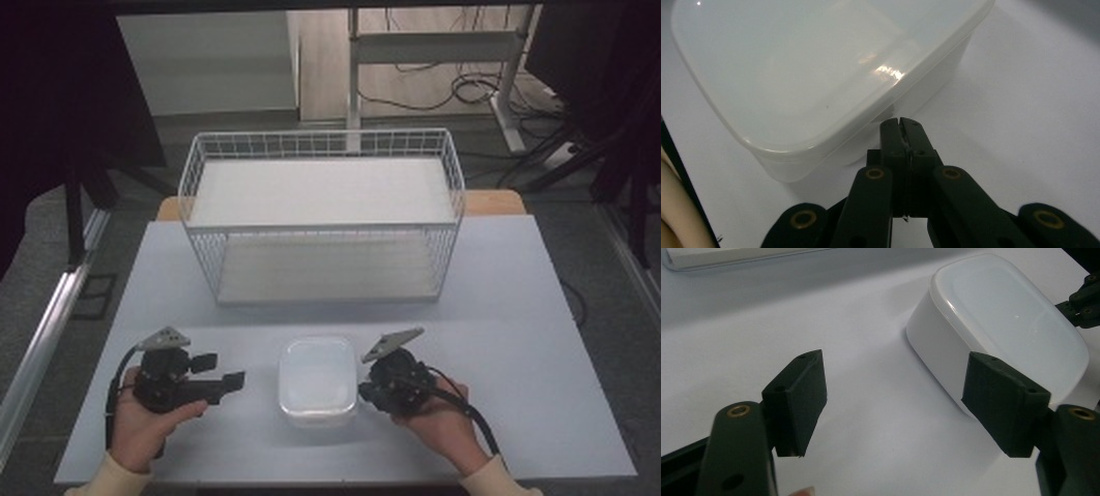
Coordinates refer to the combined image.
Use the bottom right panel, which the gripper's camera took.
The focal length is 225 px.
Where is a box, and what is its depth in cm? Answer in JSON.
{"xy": [1003, 336], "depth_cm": 15.6}
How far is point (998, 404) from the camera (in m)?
0.085
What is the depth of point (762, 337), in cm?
15.9
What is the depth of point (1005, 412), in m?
0.081
